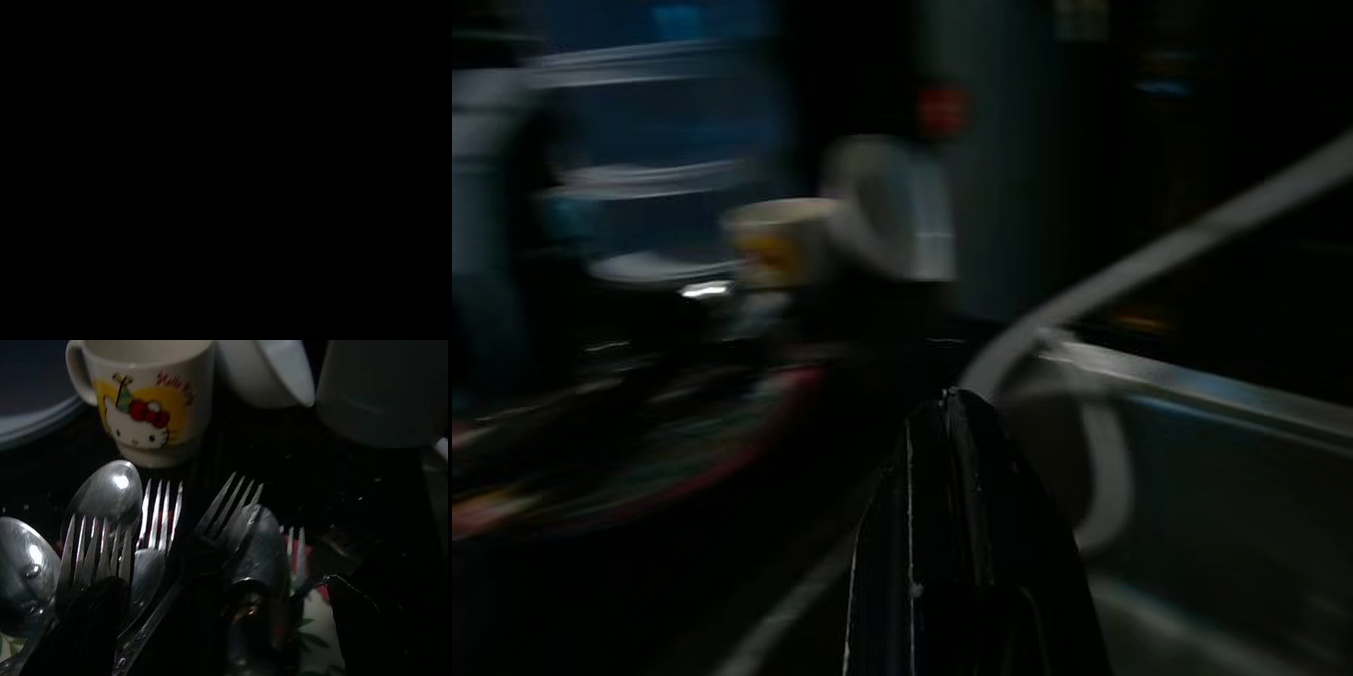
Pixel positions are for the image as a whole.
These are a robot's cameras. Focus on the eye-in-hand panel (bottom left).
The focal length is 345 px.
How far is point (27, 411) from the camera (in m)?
0.269
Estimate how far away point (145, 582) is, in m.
0.167
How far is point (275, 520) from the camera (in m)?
0.186
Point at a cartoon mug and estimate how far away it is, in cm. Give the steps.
Location: (151, 399)
Opposite edges: (97, 403), (211, 403)
Apparent span = 211 - 97 = 114 px
True span ≈ 7.4 cm
Depth = focal length * true span / apparent span = 345 * 7.4 / 114 = 22.4 cm
